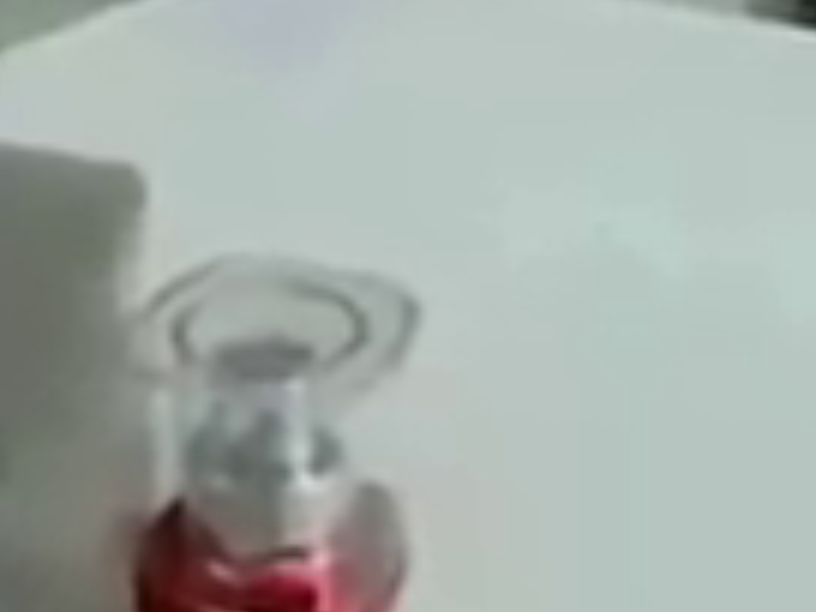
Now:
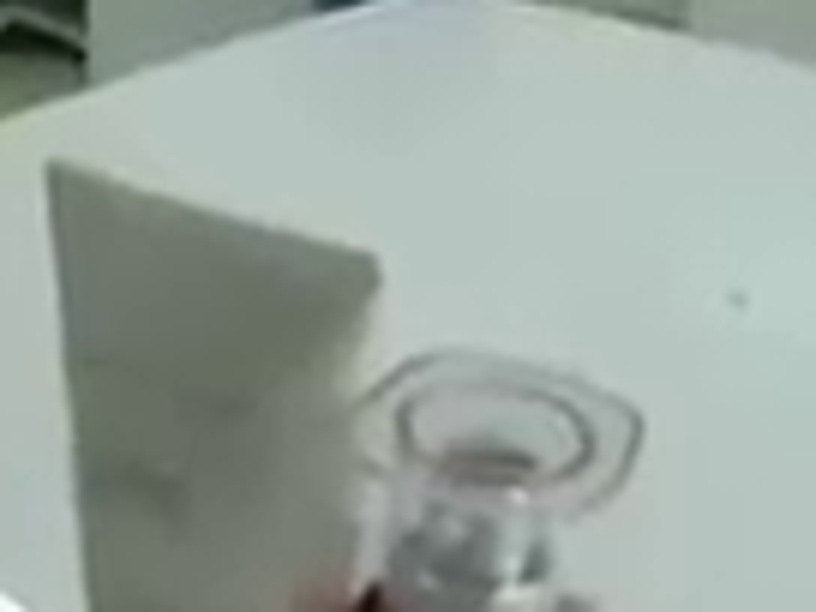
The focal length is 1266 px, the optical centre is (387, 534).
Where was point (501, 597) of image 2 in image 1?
[292, 488]
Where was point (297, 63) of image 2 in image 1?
[151, 28]
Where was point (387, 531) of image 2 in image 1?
[175, 436]
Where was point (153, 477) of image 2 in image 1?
out of view
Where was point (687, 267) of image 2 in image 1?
[545, 199]
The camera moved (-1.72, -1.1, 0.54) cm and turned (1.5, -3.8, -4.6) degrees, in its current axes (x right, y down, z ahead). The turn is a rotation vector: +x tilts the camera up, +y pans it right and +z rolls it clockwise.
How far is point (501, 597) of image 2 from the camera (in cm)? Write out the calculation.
Match in image 1: (292, 488)
Lens distortion: small
Corrected for the turn = (292, 488) rotated by (-1.5, 3.8, 4.6) degrees = (379, 517)
Parallax in x = 379 − 501 = -122 px
Pixels from centre = 379 − 387 = -8 px
Depth = (focal length × move right − pixels from centre × move ahead) ÷ parallax = (1266 × (-1.72) − (-8) × 0.54) ÷ (-122) = (-2177.52 − (-4.32)) ÷ (-122) = -2173.2 ÷ (-122) = 17.8 cm
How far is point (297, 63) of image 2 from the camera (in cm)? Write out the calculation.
Match in image 1: (151, 28)
Lens distortion: too large to triangulate
Estimated depth ≈ 89.3 cm
